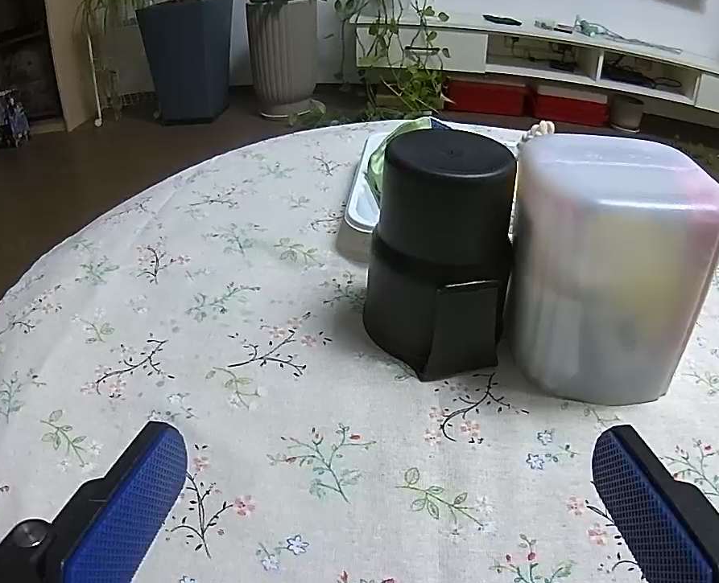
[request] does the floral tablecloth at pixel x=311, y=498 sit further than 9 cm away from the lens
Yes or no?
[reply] Yes
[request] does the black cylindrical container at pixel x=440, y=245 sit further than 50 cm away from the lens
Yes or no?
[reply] No
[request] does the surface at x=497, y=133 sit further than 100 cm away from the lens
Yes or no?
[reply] No
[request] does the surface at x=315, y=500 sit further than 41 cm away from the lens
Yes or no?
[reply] No
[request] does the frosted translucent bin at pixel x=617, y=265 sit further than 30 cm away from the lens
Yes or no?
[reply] No
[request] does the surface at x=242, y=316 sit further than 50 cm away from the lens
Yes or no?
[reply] No
